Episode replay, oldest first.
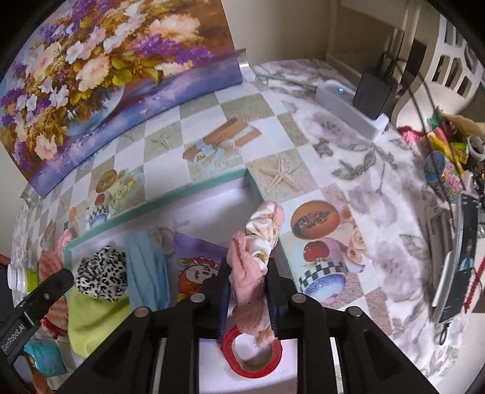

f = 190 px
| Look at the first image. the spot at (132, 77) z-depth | 20.6 cm. |
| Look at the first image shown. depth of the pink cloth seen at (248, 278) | 10.0 cm. |
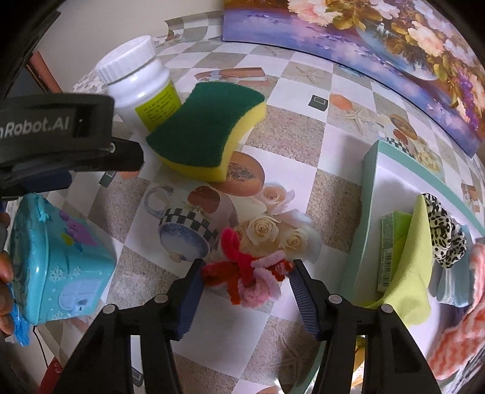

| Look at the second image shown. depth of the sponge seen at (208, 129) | 13.1 cm. |
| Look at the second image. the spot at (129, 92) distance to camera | 9.5 cm. |
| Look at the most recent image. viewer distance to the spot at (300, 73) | 19.1 cm. |
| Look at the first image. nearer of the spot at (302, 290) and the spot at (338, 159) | The spot at (302, 290). |
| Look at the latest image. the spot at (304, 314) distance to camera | 8.0 cm. |
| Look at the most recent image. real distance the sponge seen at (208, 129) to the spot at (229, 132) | 1.7 cm. |
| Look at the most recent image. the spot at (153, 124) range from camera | 13.4 cm. |
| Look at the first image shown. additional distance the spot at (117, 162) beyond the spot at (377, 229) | 8.1 cm. |
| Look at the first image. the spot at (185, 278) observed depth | 13.0 cm. |
